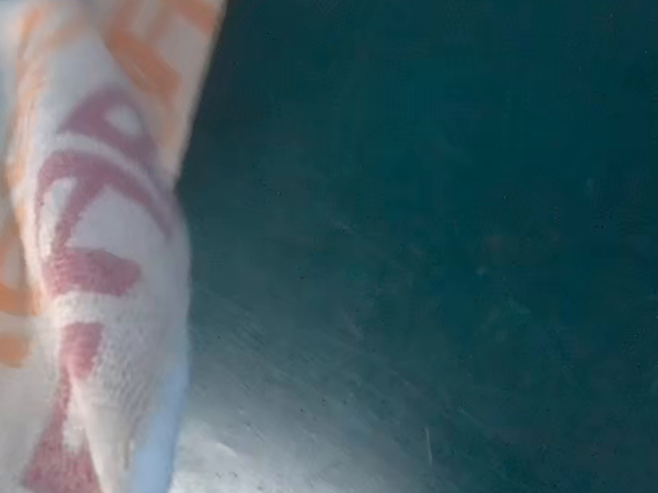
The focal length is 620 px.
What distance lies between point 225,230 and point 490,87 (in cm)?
10.5

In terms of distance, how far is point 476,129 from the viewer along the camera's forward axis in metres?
0.246

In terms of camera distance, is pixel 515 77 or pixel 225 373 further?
pixel 225 373

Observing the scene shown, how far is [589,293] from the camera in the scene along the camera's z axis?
0.253 meters

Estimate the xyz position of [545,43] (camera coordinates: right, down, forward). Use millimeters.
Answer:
(67, -64, 241)

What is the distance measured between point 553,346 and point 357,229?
0.246ft

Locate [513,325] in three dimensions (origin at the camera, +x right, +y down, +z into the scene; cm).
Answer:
(5.9, 2.6, 25.6)

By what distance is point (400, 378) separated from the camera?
0.260m

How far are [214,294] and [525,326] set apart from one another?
112mm

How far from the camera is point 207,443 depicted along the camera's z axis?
26.9 centimetres

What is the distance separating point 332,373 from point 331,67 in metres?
0.112

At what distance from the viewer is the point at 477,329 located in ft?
0.841

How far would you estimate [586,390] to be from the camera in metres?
0.258

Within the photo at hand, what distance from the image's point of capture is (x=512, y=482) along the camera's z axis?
0.264 m

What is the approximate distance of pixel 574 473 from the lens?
26.2 cm

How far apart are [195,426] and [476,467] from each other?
0.107m

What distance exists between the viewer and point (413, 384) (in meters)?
0.261

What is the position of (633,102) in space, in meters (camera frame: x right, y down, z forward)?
(0.092, -0.044, 0.243)

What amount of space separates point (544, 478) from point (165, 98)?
0.189 meters
